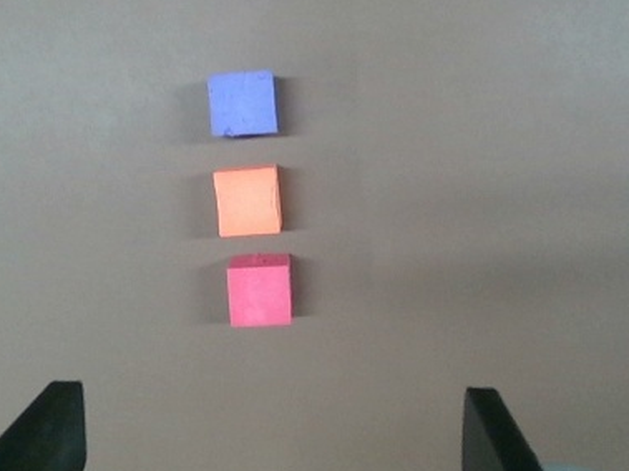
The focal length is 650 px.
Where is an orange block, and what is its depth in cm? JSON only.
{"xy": [246, 191], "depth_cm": 61.4}
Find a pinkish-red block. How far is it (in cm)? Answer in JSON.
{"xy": [261, 277], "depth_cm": 62.5}
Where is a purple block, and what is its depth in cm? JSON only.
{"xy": [241, 98], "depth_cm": 61.1}
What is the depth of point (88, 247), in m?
0.676
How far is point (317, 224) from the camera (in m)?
0.682
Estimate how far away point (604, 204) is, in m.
0.687
